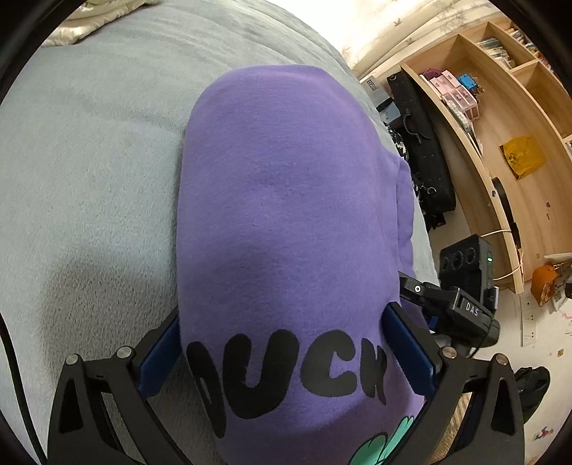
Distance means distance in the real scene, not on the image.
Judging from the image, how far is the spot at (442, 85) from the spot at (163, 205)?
The estimated distance from the spot at (163, 205) to the spot at (442, 85) is 130.4 cm.

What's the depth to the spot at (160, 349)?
Relative to the camera, the spot at (160, 349) sits at a depth of 7.2 cm.

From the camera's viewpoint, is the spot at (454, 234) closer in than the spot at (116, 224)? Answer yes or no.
no

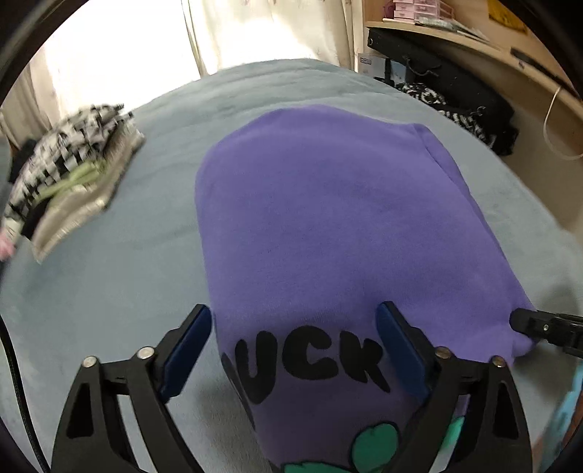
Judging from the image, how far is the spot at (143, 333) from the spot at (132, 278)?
The estimated distance from the spot at (132, 278) to the spot at (143, 333) is 7.1 cm.

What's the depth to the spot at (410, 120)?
Relative to the camera, the spot at (410, 120) sits at a depth of 36.4 cm.

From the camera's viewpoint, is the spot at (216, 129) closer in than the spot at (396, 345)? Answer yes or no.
no

